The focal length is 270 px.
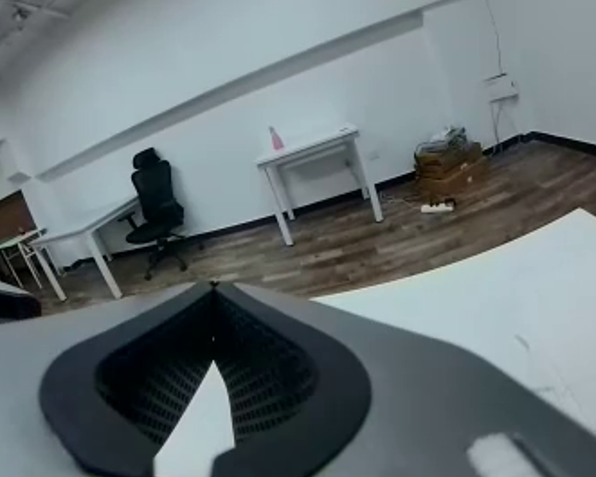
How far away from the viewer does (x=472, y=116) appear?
201.0 cm

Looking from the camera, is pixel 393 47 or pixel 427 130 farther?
pixel 427 130

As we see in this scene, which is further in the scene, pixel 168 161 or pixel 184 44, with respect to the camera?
pixel 168 161

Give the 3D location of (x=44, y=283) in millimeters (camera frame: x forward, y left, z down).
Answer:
(2582, 3091, 818)

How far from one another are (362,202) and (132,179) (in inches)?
84.69

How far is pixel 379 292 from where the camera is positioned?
0.431 m

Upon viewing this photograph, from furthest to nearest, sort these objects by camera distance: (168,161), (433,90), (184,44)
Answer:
(168,161) > (433,90) > (184,44)

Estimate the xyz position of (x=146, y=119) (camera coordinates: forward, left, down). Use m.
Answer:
(1.997, 1.344, -1.029)

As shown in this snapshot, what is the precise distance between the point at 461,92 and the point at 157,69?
259.1 cm

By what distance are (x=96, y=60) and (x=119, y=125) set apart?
2.318 ft

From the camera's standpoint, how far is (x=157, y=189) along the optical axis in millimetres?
2238

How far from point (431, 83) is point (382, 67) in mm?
425

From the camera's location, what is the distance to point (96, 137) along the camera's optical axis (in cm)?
207.3

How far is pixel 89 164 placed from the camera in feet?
7.498

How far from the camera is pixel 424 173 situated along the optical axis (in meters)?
2.009

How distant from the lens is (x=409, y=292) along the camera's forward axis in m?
0.407

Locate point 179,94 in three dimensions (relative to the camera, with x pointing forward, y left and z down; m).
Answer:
(1.897, 0.980, -1.197)

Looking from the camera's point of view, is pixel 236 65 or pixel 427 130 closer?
pixel 236 65

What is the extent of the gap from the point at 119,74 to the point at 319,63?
182.4 cm

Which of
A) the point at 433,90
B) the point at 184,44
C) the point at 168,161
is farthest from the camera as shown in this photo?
the point at 168,161

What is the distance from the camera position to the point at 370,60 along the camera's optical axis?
1.835 meters

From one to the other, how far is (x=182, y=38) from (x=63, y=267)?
3.347 meters

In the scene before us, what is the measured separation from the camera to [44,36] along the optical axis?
1463mm
